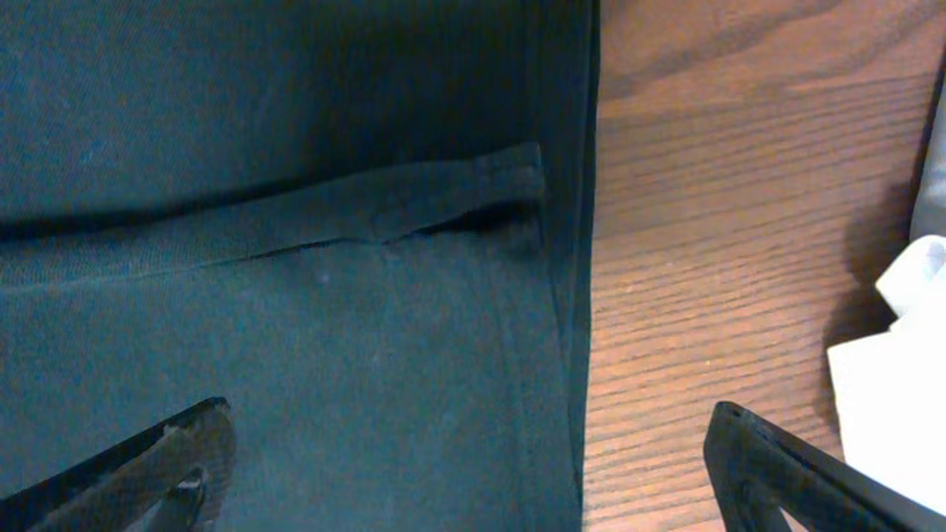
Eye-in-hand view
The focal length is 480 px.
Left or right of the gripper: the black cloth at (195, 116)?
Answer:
Left
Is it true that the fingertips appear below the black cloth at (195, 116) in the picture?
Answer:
Yes
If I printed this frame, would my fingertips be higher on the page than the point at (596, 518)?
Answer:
Yes
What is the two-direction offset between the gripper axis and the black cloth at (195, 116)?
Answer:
Left: 79 mm / up: 53 mm
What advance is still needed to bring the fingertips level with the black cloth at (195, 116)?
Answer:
Around 71 mm
